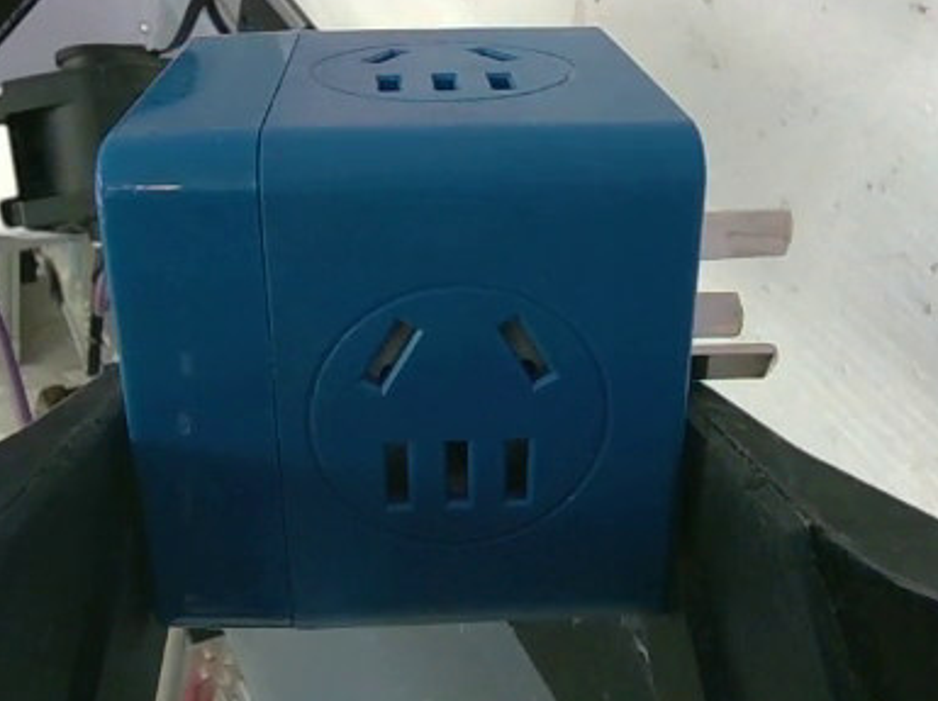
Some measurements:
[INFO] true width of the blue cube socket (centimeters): 5.7
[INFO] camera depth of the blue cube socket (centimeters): 10.1
